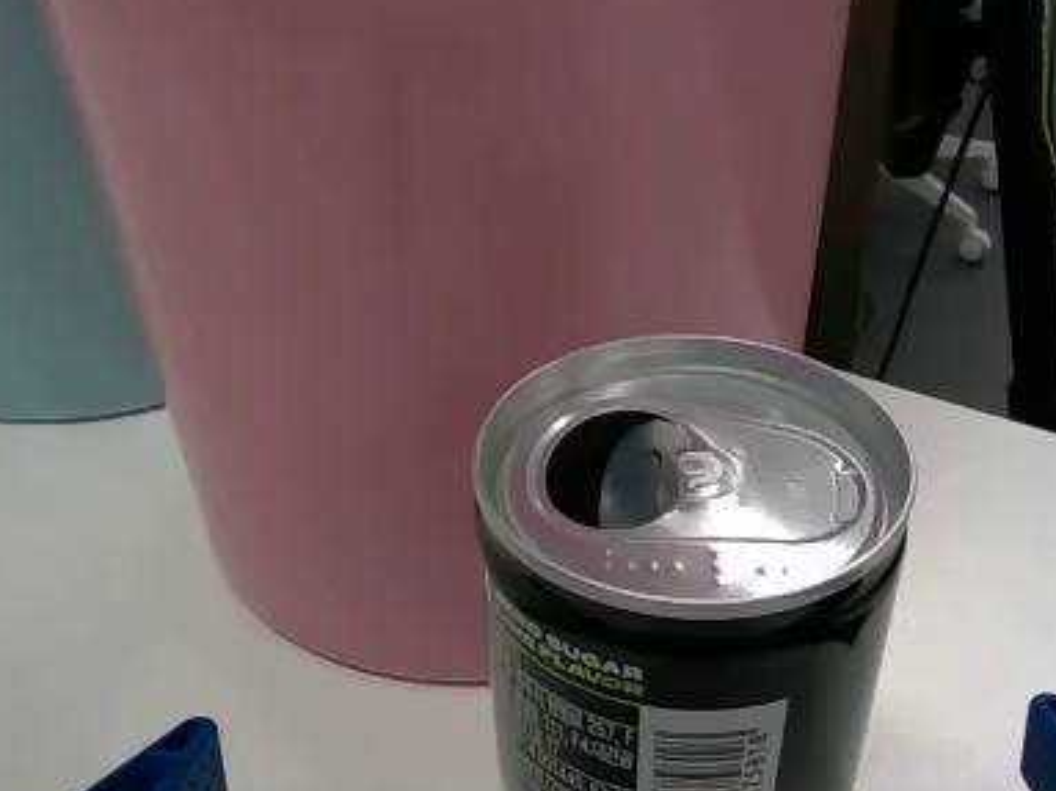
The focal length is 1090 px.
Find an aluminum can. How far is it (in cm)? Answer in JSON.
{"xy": [690, 690], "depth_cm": 11.5}
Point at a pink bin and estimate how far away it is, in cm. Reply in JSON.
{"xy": [437, 70], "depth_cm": 15.1}
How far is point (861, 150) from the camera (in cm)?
59.5
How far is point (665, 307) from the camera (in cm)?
18.7
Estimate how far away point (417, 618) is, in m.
0.218
